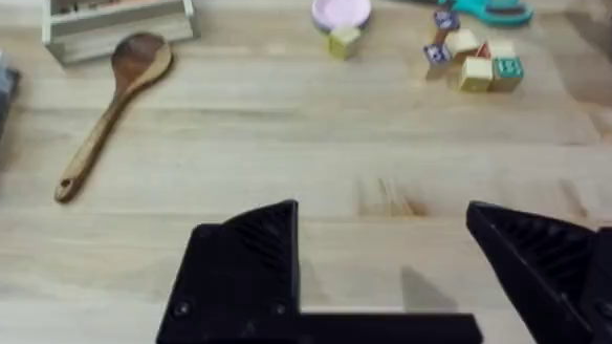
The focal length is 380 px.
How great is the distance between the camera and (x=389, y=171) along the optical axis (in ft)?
1.398

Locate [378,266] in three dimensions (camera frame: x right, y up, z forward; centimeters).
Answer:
(7.2, -9.4, 37.7)

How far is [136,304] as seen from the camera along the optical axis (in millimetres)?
361

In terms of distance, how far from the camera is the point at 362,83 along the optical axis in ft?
1.594

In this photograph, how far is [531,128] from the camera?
1.482 feet

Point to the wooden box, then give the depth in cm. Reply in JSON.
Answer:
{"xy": [118, 16], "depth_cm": 49.7}

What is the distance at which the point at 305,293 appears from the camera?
1.200 feet

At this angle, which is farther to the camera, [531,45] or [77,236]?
[531,45]

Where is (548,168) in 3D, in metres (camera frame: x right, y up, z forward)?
(0.268, 0.004, 0.427)

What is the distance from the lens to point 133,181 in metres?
0.419

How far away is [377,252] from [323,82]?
0.740 ft

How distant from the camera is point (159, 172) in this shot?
42.5 cm

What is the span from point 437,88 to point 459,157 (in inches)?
3.93

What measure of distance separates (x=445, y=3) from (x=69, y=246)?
563mm

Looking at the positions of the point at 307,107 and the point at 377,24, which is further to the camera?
the point at 377,24

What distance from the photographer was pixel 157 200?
0.410 meters

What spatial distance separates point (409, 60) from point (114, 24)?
391 mm

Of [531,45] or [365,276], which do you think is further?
[531,45]
